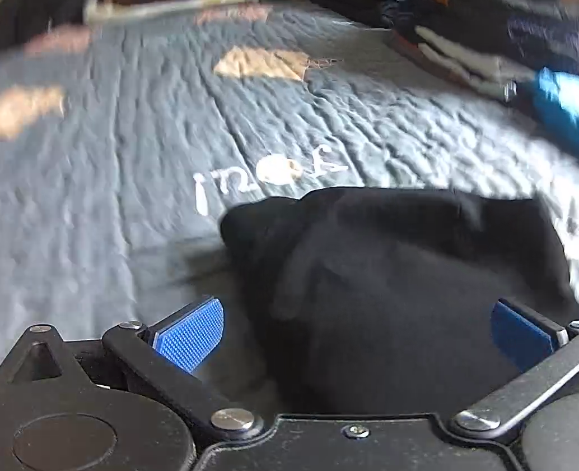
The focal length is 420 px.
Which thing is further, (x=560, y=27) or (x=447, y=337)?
(x=560, y=27)

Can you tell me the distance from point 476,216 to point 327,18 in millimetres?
1003

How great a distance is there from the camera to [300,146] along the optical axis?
53.4 cm

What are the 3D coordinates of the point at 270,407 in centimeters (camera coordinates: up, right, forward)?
(-12.0, -1.6, 27.6)

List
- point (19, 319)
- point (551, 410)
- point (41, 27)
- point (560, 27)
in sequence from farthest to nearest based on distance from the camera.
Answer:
point (41, 27), point (560, 27), point (19, 319), point (551, 410)

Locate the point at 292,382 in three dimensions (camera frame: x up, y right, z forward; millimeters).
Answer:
(-95, 0, 262)

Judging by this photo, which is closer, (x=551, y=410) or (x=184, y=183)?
(x=551, y=410)

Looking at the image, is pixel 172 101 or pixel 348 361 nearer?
pixel 348 361

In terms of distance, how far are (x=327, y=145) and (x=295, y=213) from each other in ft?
0.72

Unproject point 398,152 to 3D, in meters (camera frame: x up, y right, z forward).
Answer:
(0.106, 0.139, 0.520)

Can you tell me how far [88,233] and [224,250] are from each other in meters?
0.15

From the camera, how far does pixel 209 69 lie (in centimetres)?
76.0

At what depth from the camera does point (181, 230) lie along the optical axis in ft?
1.35

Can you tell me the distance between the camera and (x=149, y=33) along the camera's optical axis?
997 millimetres

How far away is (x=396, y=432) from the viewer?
2.41 inches

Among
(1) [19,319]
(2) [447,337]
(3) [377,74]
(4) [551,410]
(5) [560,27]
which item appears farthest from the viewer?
(3) [377,74]

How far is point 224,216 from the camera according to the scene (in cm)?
38.8

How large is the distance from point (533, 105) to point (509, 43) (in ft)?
0.40

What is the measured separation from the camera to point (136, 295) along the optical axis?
34.5 centimetres

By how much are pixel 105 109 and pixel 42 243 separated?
33.0cm

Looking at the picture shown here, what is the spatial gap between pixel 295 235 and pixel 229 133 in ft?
0.94

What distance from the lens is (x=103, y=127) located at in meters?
0.59

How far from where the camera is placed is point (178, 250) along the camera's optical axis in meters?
0.39
